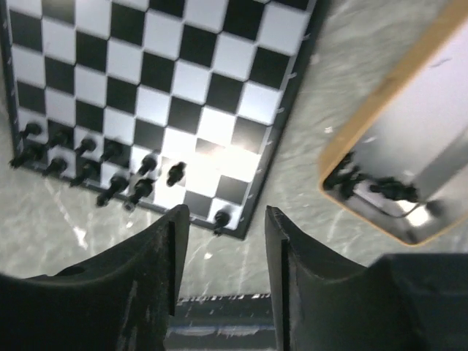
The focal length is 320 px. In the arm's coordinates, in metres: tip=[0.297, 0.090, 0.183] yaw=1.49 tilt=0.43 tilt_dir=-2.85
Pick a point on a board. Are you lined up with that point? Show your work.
Board: pixel (163, 78)
Going straight down, the gripper lands at: (262, 116)
Gap right in the picture ~ -0.091 m
Gap up in the picture ~ 0.031 m
Picture right, in the arm's axes = (cos(yaw), sin(yaw)) = (cos(1.49), sin(1.49)) = (0.081, 0.997)
Picture up, in the arm's axes = (-sin(yaw), cos(yaw)) = (-0.997, 0.081)
Move = gap right * picture right + gap up * picture up = -0.091 * (0.081, 0.997) + 0.031 * (-0.997, 0.081) = (-0.038, -0.088) m
Goal = tip + move = (0.297, 0.090) + (-0.038, -0.088) = (0.259, 0.002) m
Distance to move = sqrt((-0.038)**2 + (-0.088)**2) = 0.096 m
Lined up (within 0.02 m)? 0.096 >= 0.02, so no
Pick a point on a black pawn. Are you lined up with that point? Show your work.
Black pawn: pixel (120, 183)
Going straight down, the gripper lands at: (262, 116)
Gap right in the picture ~ -0.151 m
Gap up in the picture ~ -0.079 m
Picture right, in the arm's axes = (cos(yaw), sin(yaw)) = (cos(1.49), sin(1.49)) = (0.081, 0.997)
Picture up, in the arm's axes = (-sin(yaw), cos(yaw)) = (-0.997, 0.081)
Move = gap right * picture right + gap up * picture up = -0.151 * (0.081, 0.997) + (-0.079) * (-0.997, 0.081) = (0.067, -0.157) m
Goal = tip + move = (0.297, 0.090) + (0.067, -0.157) = (0.364, -0.067) m
Distance to move = sqrt(0.067**2 + (-0.157)**2) = 0.171 m
Lined up (within 0.02 m)? 0.171 >= 0.02, so no
